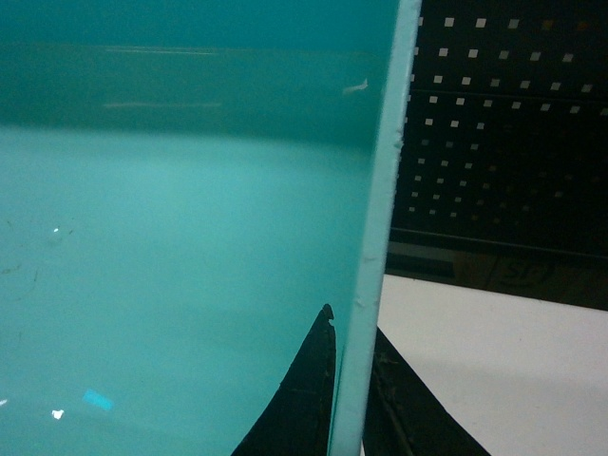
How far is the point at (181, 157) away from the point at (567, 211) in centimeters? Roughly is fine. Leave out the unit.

69

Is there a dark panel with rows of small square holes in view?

Yes, a dark panel with rows of small square holes is at the upper right.

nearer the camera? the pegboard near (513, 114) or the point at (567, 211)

pegboard near (513, 114)

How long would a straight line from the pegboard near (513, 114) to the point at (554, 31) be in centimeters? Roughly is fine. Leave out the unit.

12

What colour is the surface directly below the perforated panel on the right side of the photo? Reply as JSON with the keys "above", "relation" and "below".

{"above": "dark perforated panel", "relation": "above", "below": "pale white-grey surface"}

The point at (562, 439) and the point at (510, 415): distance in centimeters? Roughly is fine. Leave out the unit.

4

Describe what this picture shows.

A close-up of a smooth teal surface with a raised rim fills the left side, with a pale surface and a dark perforated panel to the right and dark pointed gripper fingers at the bottom.

